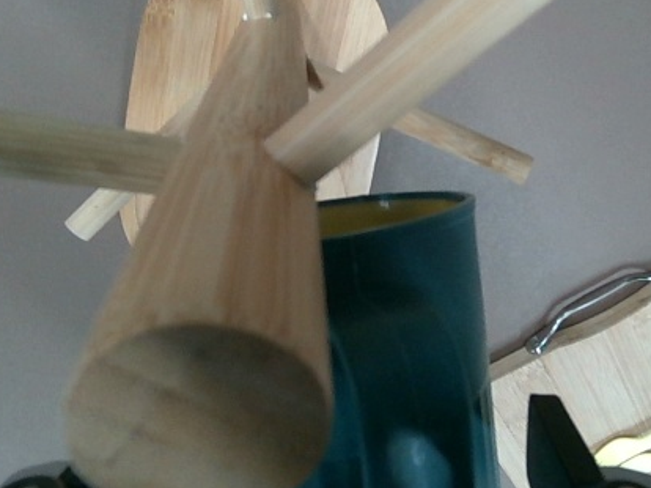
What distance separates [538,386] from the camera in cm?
43.0

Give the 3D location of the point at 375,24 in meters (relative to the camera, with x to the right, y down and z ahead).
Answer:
(0.026, -0.114, 0.308)

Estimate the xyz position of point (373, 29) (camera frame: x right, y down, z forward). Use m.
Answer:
(0.025, -0.112, 0.310)

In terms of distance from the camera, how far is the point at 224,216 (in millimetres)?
67

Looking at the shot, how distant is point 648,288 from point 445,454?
0.358 meters

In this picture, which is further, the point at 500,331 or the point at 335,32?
the point at 500,331

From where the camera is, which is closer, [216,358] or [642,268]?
[216,358]

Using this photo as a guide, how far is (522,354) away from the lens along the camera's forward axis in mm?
425

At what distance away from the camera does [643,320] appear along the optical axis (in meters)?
0.407

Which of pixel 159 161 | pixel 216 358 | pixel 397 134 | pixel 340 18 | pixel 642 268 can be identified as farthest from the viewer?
pixel 642 268

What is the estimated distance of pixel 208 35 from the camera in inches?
12.10

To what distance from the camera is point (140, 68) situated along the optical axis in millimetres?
315

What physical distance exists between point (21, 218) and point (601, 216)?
13.93 inches

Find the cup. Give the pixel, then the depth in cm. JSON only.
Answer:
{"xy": [403, 399], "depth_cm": 10.2}

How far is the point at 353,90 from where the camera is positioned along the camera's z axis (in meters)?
0.074

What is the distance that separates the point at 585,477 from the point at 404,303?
0.164ft

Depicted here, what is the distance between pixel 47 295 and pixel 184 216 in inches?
14.07

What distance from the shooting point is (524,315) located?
1.371 feet
